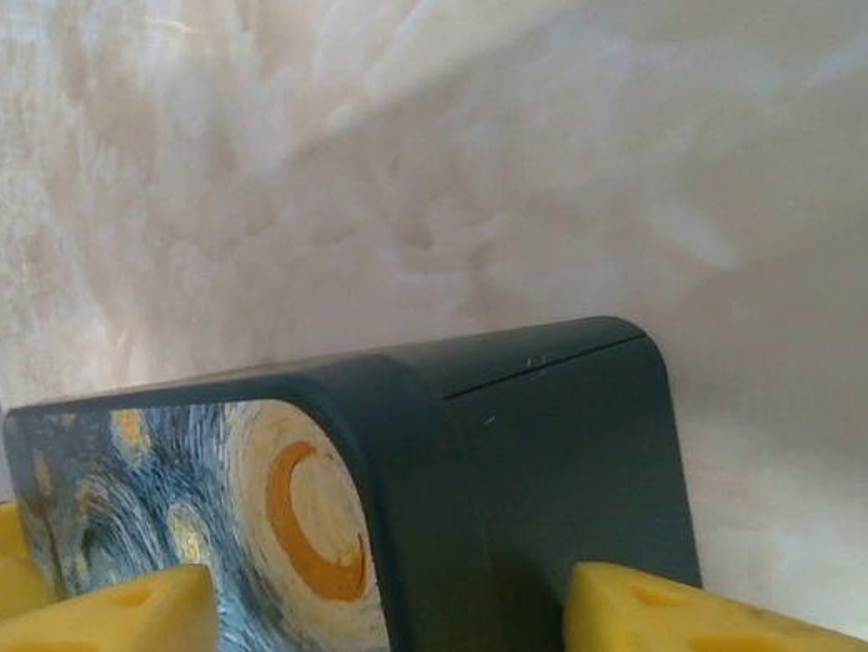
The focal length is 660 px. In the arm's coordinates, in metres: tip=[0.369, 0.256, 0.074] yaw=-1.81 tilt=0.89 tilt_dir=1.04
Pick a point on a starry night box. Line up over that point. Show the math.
Starry night box: pixel (390, 509)
Where the gripper would land: (392, 596)
Offset right in the picture: about 0.011 m
Offset up in the picture: about 0.021 m
Picture right, in the arm's axes = (cos(yaw), sin(yaw)) = (cos(-1.81), sin(-1.81)) = (-0.237, -0.972)
Picture up, in the arm's axes = (-sin(yaw), cos(yaw)) = (0.972, -0.237)
Move = offset right * picture right + offset up * picture up = 0.011 * (-0.237, -0.972) + 0.021 * (0.972, -0.237) = (0.018, -0.016) m
New position = tip + move = (0.369, 0.256) + (0.018, -0.016) = (0.387, 0.240) m
Distance to move = sqrt(0.018^2 + (-0.016)^2) = 0.024 m
Lined up already (within 0.02 m)? 0.024 >= 0.02, so no
